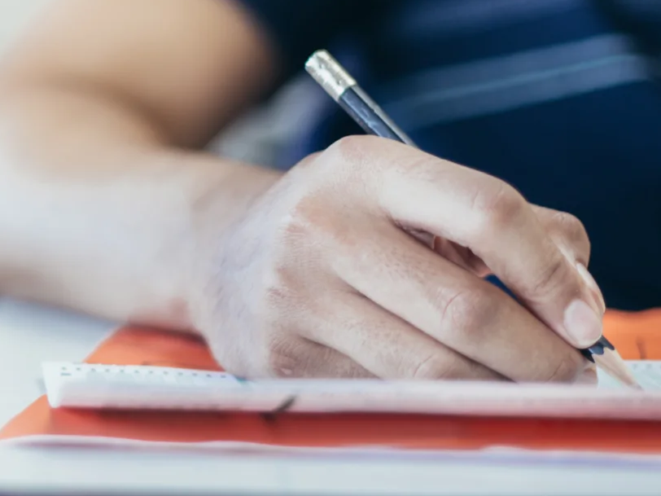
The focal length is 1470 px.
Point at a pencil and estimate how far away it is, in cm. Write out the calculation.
Pixel: (391, 131)
Endpoints: (312, 55), (633, 385)
Size in pixels = √((633 − 312)² + (385 − 55)²) = 460 px
True size ≈ 13.9 cm
Distance from the camera = focal length × true size ÷ size in pixels = 1470 × 13.9 ÷ 460 = 44.4 cm
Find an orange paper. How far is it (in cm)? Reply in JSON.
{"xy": [388, 431], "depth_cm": 36.6}
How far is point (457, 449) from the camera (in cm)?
35.8
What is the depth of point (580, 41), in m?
0.601
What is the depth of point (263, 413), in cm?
37.0
